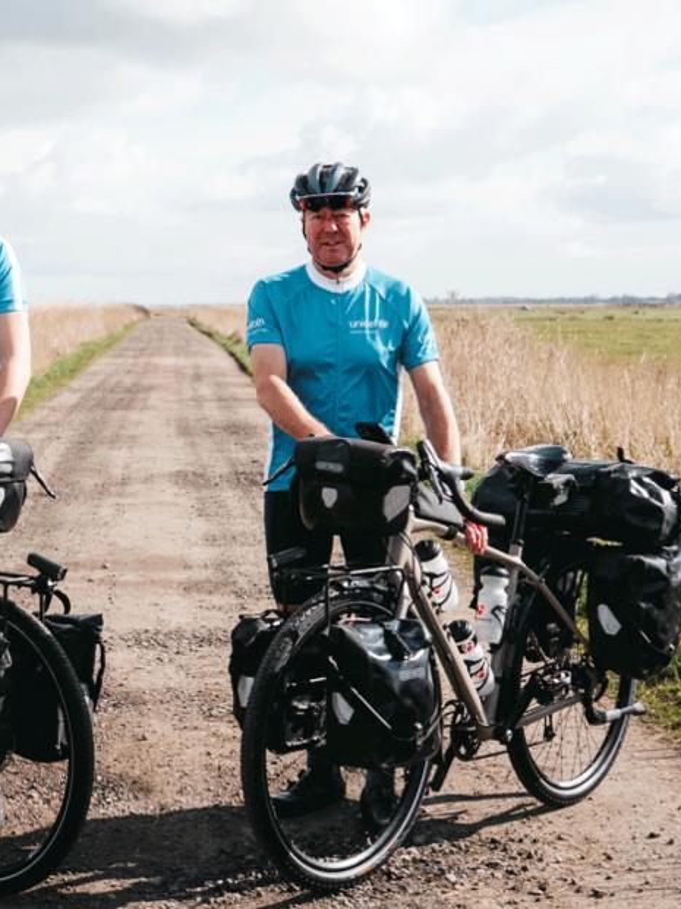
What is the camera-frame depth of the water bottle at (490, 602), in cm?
440.6
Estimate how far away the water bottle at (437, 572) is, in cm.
418.4
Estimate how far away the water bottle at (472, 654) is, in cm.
425.0
